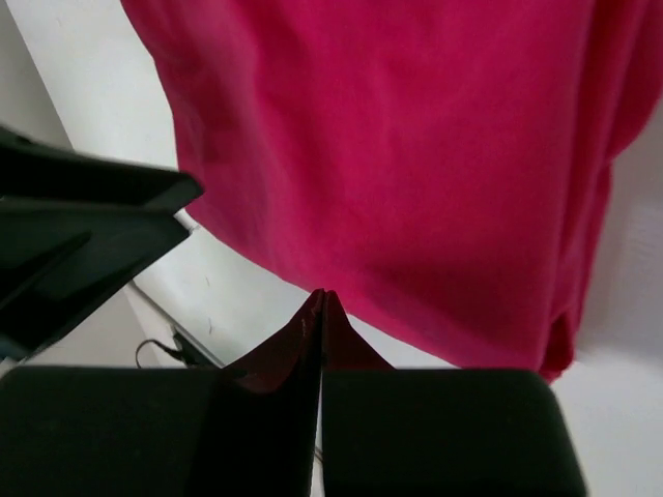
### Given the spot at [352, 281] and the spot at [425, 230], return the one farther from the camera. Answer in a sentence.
Seen from the camera, of the spot at [352, 281] and the spot at [425, 230] the further one is the spot at [352, 281].

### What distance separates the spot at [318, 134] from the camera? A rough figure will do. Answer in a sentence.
The distance from the camera to the spot at [318, 134] is 7 in.

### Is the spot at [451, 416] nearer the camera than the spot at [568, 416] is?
yes

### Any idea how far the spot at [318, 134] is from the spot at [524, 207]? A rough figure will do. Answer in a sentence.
A string stretched from the spot at [318, 134] to the spot at [524, 207] would measure 4 in.

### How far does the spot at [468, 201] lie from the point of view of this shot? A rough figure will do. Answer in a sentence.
In camera coordinates, the spot at [468, 201] has a depth of 5 in.

